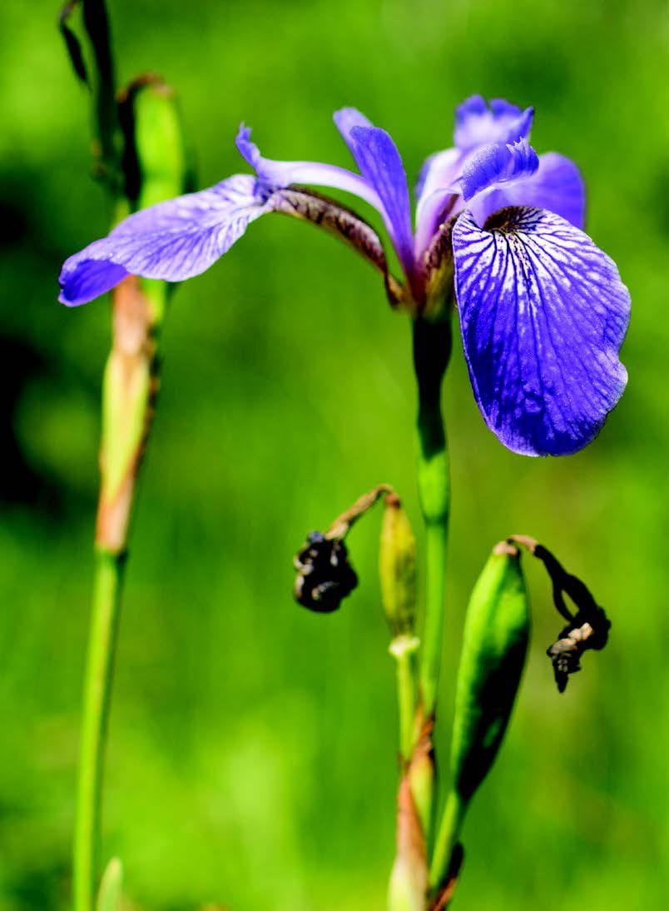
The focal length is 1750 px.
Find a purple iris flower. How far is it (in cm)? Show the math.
Location: (442, 255)
Endpoints: (127, 219), (628, 314)
Size in the image = sqrt((628 - 127)^2 + (314 - 219)^2) = 510 px
Physical size: about 7.5 cm
Depth = focal length * physical size / size in the image = 1750 * 7.5 / 510 = 25.7 cm
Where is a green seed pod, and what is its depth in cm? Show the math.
Location: (488, 667)
Endpoints: (465, 802), (511, 545)
Size in the image = sqrt((511 - 465)^2 + (802 - 545)^2) = 261 px
Physical size: about 3.7 cm
Depth = focal length * physical size / size in the image = 1750 * 3.7 / 261 = 24.8 cm
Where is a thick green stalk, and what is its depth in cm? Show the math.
Location: (434, 548)
Endpoints: (427, 843), (434, 321)
Size in the image = sqrt((434 - 427)^2 + (843 - 321)^2) = 522 px
Physical size: about 7.6 cm
Depth = focal length * physical size / size in the image = 1750 * 7.6 / 522 = 25.5 cm
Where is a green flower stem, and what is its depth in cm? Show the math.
Location: (125, 450)
Endpoints: (80, 909), (99, 3)
Size in the image = sqrt((99 - 80)^2 + (909 - 3)^2) = 906 px
Physical size: about 14.6 cm
Depth = focal length * physical size / size in the image = 1750 * 14.6 / 906 = 28.2 cm
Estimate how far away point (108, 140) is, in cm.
28.0
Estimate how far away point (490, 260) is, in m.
0.242
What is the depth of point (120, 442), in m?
0.282
